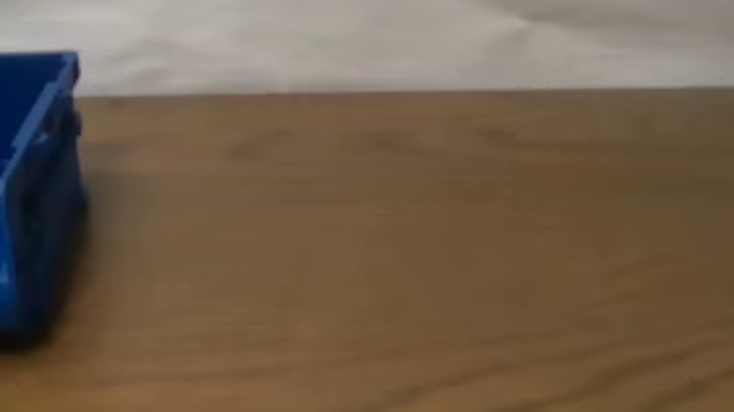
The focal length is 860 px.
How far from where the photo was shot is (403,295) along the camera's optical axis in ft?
1.348

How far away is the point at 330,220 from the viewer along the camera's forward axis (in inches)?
18.39

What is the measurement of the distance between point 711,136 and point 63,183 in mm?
411

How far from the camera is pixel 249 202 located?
48.4cm

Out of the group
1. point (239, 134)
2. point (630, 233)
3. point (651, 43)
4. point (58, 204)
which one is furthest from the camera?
point (651, 43)

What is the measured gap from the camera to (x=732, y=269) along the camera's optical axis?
17.31 inches

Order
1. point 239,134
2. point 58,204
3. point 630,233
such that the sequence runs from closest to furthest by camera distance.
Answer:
point 58,204 < point 630,233 < point 239,134

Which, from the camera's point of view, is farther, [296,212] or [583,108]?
[583,108]

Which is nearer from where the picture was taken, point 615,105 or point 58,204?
point 58,204

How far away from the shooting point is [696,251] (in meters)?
0.453

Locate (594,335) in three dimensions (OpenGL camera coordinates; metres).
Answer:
(0.102, -0.058, -0.390)

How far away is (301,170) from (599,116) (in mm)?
220

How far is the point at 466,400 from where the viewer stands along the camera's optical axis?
1.156 feet

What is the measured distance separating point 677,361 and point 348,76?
11.86 inches

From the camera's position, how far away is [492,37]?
0.584 metres

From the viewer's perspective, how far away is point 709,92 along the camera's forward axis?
24.97 inches

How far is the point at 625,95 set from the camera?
2.065ft

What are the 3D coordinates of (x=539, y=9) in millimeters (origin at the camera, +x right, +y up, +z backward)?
(116, 133, -578)

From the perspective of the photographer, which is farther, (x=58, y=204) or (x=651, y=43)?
(x=651, y=43)

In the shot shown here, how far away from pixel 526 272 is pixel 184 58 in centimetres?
27.5

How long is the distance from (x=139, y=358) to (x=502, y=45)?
0.341 metres

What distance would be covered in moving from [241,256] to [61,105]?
0.114m

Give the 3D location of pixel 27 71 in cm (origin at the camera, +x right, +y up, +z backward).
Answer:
(-18.2, 7.2, -45.2)
